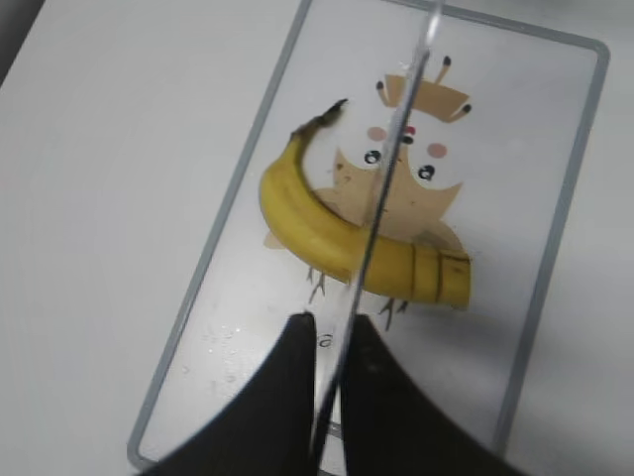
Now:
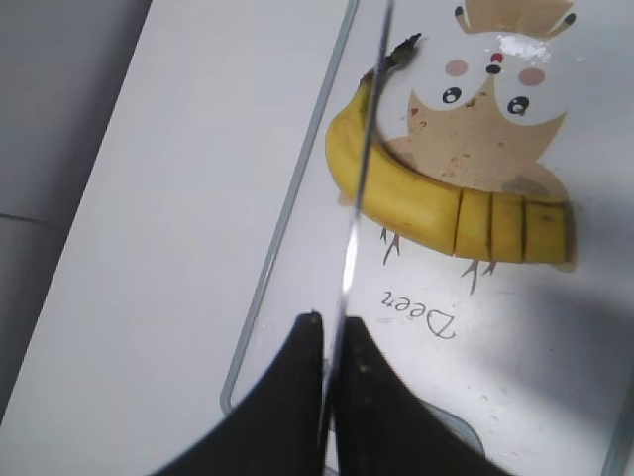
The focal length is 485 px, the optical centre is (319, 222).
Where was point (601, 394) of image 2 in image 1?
[488, 409]
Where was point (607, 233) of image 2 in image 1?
[491, 281]
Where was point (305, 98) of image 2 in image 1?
[231, 138]
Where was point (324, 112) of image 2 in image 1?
[251, 155]
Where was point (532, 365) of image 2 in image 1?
[436, 389]
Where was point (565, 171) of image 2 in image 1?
[461, 229]
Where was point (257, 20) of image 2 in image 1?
[177, 52]
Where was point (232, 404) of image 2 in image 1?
[142, 452]
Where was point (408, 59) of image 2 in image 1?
[334, 119]
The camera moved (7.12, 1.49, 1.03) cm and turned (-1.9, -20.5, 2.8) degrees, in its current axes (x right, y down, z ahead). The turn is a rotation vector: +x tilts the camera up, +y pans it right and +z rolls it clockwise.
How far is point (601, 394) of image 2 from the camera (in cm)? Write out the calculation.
In image 1: (488, 409)
Lens distortion: small
Corrected for the turn = (488, 409) rotated by (1.9, 20.5, -2.8) degrees = (729, 416)
Parallax in x = 729 − 601 = 128 px
Pixels from centre = 729 − 319 = 410 px
Depth = (focal length × move right − pixels from centre × move ahead) / parallax = (485 × 7.12 − 410 × 1.03) / 128 = (3453.2 − 422.3) / 128 = 3030.9 / 128 = 23.7 cm
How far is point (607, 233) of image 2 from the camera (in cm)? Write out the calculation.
In image 1: (491, 281)
Lens distortion: small
Corrected for the turn = (491, 281) rotated by (1.9, 20.5, -2.8) degrees = (728, 261)
Parallax in x = 728 − 607 = 121 px
Pixels from centre = 728 − 319 = 409 px
Depth = (focal length × move right − pixels from centre × move ahead) / parallax = (485 × 7.12 − 409 × 1.03) / 121 = (3453.2 − 421.27) / 121 = 3031.93 / 121 = 25.1 cm
